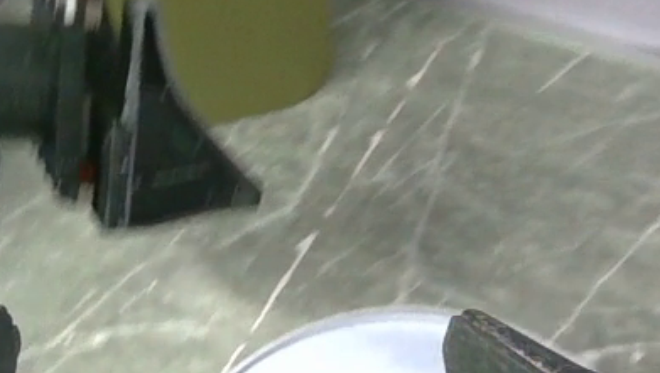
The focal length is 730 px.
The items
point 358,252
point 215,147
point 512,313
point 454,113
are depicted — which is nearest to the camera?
point 215,147

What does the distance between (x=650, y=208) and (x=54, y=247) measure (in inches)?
19.90

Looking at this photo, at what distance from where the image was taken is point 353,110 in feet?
2.254

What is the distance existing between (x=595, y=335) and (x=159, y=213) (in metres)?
0.361

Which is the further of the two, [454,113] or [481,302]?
[454,113]

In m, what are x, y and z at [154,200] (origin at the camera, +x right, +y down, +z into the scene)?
(-0.079, 0.006, 0.322)

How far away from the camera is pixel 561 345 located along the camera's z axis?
0.546 metres

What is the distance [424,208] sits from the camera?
62.2 cm

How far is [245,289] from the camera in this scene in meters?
0.603

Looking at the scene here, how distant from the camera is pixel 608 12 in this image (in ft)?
2.249

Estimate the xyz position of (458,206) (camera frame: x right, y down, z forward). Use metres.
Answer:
(0.104, 0.018, 0.619)

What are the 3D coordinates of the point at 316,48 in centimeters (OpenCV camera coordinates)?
(-1.4, -12.4, 66.9)

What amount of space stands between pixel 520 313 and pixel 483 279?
1.50 inches

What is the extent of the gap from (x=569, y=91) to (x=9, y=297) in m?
0.528

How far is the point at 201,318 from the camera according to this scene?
59.4 cm

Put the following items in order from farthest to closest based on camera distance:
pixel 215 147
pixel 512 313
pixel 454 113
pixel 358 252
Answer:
pixel 454 113 → pixel 358 252 → pixel 512 313 → pixel 215 147

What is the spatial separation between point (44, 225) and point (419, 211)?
0.345m

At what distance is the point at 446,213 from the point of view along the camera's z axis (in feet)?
2.023

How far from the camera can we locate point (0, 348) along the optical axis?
132 millimetres

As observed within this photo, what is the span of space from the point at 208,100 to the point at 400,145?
17.9 centimetres

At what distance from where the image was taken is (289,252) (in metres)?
0.617

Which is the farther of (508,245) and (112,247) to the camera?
(112,247)

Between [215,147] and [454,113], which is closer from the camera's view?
[215,147]
